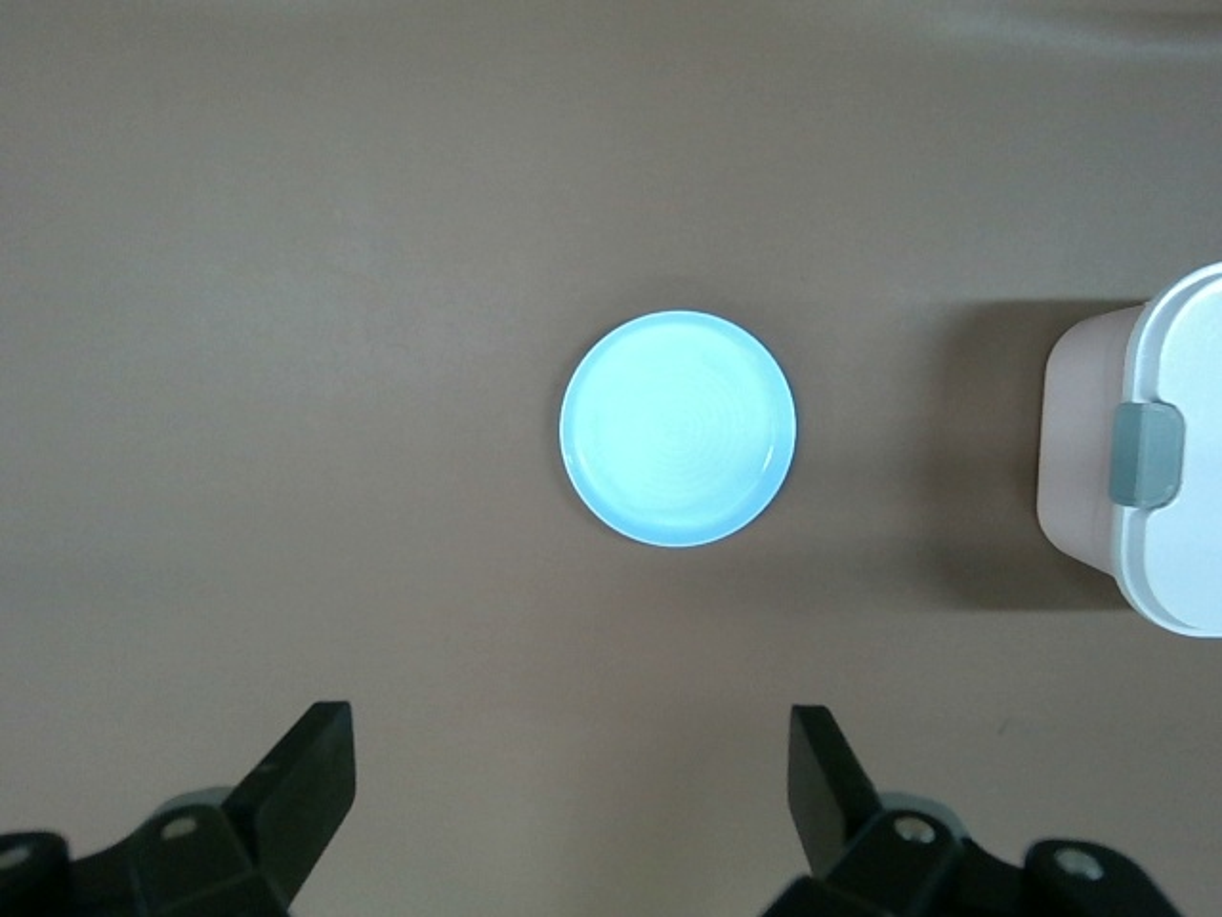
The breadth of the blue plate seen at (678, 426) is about nineteen centimetres.
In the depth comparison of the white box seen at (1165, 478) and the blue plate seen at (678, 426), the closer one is the white box.
